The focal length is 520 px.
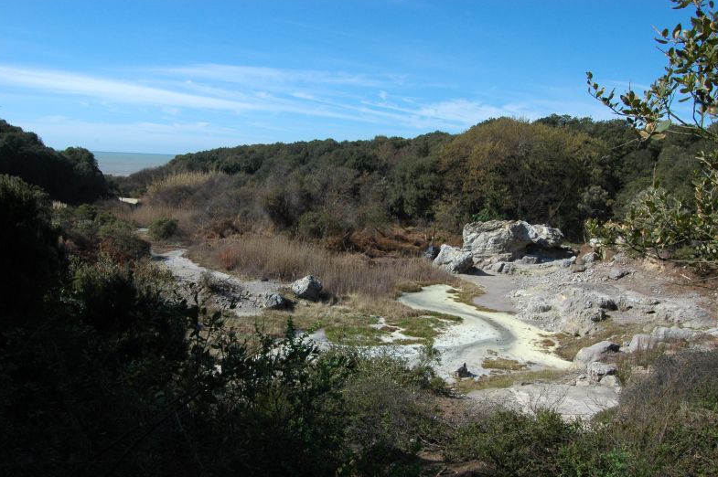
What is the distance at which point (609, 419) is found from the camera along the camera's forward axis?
13.8 feet

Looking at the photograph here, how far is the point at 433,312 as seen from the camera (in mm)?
11922

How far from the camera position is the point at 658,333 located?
884cm

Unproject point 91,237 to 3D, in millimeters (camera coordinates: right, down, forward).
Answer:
(-7217, -38, 13965)

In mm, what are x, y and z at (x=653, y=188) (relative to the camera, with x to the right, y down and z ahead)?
(1784, -302, 3151)

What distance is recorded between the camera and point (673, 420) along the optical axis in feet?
13.3

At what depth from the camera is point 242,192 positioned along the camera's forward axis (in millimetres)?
21265

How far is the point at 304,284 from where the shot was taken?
12178 millimetres

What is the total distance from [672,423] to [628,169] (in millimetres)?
24414

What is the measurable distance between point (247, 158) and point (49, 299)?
3465cm

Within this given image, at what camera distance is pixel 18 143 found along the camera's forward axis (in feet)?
72.8

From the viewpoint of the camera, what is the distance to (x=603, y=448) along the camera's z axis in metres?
3.79

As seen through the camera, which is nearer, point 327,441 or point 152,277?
point 327,441

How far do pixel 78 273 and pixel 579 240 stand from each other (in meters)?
21.4

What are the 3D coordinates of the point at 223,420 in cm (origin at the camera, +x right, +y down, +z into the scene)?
(-72, 97, 277)

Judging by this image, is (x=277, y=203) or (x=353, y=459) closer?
(x=353, y=459)

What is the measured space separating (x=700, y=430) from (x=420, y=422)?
208cm

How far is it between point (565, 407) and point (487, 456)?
240 centimetres

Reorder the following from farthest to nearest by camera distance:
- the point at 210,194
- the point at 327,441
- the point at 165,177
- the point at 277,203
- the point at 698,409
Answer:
the point at 165,177
the point at 210,194
the point at 277,203
the point at 698,409
the point at 327,441

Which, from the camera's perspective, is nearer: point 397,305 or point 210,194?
point 397,305

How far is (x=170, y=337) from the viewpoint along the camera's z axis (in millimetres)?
3935

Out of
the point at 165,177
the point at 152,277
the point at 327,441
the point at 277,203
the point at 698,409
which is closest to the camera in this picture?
the point at 327,441

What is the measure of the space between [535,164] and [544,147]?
3.00 feet
